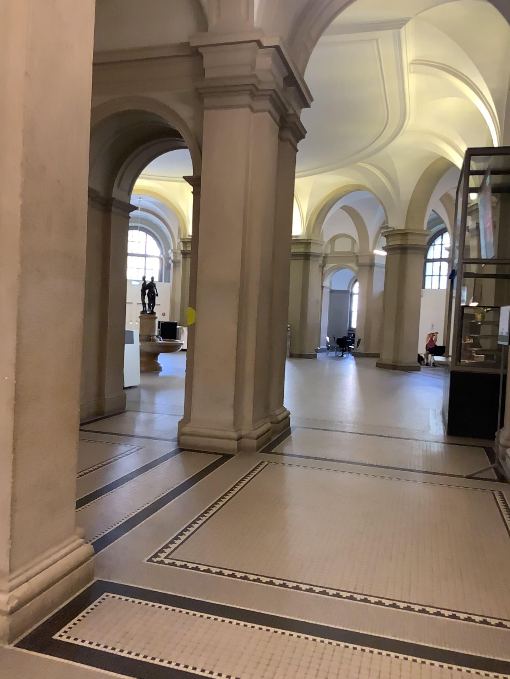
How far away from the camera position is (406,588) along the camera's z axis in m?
3.34

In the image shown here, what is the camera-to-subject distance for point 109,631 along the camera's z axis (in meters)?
2.74

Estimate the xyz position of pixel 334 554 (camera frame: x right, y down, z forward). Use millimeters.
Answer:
(537, 1480, 3762)

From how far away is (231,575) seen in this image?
3.38 meters

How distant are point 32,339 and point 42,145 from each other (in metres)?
0.96

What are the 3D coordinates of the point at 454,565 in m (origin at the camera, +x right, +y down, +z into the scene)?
(1.32, 1.53, 3.72)

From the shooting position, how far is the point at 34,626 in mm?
2727

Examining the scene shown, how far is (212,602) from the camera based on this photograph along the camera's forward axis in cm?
307

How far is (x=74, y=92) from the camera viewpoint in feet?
9.58

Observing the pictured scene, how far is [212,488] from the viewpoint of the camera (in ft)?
16.3

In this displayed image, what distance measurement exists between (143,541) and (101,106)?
9.17 ft

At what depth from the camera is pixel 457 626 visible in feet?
9.72

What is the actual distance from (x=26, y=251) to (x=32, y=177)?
1.24 ft

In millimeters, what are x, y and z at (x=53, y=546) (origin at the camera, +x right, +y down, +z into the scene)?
(-1062, 1136, 2994)

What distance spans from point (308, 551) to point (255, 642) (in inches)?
44.0

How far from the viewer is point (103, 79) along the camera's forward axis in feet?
10.8
